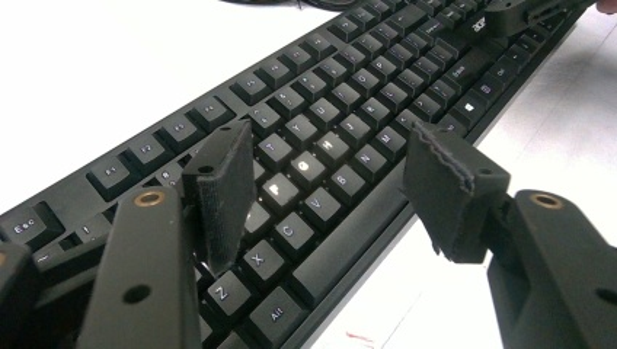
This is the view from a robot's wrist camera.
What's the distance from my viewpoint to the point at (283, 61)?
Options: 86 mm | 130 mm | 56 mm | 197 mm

197 mm

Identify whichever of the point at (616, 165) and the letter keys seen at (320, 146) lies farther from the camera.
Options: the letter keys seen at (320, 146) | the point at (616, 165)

the point at (616, 165)

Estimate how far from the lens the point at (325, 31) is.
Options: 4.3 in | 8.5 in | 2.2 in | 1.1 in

8.5 in

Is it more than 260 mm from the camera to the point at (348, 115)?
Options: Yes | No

No

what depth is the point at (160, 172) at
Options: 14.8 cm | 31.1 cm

14.8 cm

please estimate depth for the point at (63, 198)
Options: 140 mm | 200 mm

140 mm

